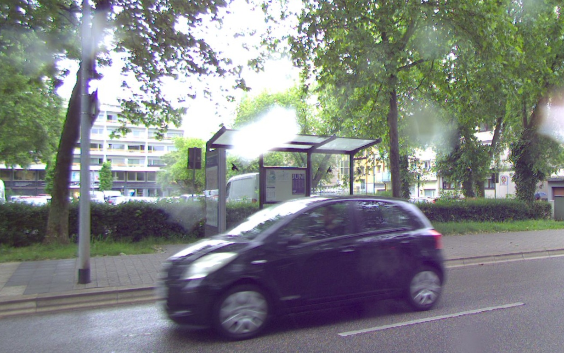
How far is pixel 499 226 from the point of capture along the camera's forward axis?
48.9 feet

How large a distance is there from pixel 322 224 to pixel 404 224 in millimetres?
1480

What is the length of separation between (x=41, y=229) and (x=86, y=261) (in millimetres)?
4024

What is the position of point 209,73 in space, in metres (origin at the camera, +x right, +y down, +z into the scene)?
(-2.19, -3.08, 14.66)

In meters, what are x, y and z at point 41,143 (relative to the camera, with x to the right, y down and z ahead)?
(-26.83, -3.58, 55.78)

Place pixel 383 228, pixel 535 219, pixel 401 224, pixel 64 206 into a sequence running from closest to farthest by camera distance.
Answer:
pixel 383 228
pixel 401 224
pixel 64 206
pixel 535 219

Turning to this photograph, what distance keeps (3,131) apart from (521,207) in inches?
2016

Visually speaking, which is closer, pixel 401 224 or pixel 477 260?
pixel 401 224

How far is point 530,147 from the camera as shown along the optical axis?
1927 centimetres

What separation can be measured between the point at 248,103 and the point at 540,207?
2699cm

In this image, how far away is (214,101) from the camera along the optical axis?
47.9 feet

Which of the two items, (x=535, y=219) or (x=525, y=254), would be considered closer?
(x=525, y=254)

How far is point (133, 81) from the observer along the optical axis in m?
16.1

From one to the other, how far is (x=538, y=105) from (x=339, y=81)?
1332 centimetres

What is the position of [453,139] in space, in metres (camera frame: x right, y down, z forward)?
(10.19, -2.16, 25.83)

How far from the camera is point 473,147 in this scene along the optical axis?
24530mm

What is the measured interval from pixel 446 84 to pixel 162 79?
35.8ft

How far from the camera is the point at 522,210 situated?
1998 centimetres

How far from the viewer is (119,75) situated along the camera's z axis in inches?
631

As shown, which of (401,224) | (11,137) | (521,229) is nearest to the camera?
(401,224)

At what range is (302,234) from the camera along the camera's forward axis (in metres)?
5.25

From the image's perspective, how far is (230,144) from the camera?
1280 cm
